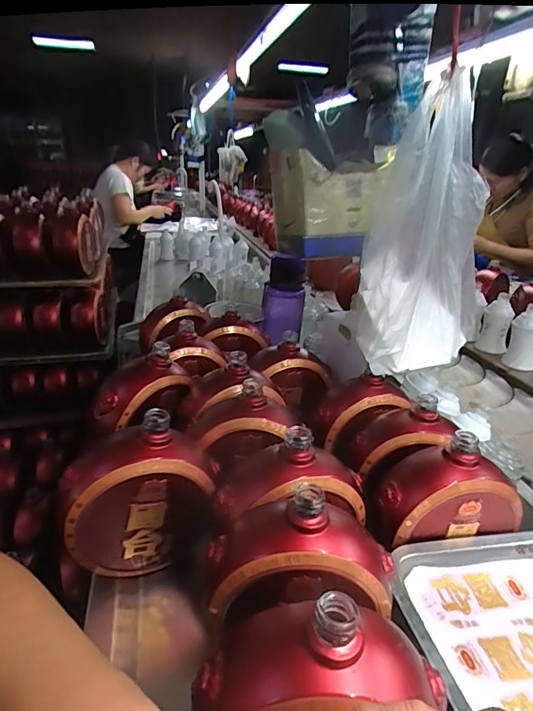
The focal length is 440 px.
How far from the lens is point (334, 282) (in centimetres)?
122.5

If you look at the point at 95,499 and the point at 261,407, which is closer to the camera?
the point at 95,499

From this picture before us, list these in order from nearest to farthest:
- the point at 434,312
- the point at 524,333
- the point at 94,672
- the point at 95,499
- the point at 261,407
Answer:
the point at 94,672 → the point at 95,499 → the point at 261,407 → the point at 434,312 → the point at 524,333

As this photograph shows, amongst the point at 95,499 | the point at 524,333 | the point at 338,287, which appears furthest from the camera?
the point at 338,287

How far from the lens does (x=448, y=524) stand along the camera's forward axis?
39.3 cm

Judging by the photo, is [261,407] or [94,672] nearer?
[94,672]

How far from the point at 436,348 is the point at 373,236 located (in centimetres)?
16.0

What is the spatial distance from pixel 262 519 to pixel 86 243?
33.71 inches

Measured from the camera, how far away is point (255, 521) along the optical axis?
33.3cm

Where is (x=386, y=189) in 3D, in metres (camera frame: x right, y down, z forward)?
(0.142, -0.196, 0.524)

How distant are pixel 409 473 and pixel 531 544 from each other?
129mm

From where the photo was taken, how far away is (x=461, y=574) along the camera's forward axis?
1.244 feet

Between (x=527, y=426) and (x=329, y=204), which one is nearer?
(x=329, y=204)

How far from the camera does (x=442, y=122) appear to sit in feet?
1.542

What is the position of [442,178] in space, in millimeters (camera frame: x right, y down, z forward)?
(184, -185, 461)

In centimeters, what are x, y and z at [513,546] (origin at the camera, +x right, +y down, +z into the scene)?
(22.7, 17.5, 40.6)

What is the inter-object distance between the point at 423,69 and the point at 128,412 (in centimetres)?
58.3

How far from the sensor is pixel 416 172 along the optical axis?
1.606ft

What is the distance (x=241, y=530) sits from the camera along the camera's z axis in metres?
0.332

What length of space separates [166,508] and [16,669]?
189mm

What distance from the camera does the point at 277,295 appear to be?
2.654 feet

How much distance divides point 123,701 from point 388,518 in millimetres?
269

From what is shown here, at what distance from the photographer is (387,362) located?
509 millimetres
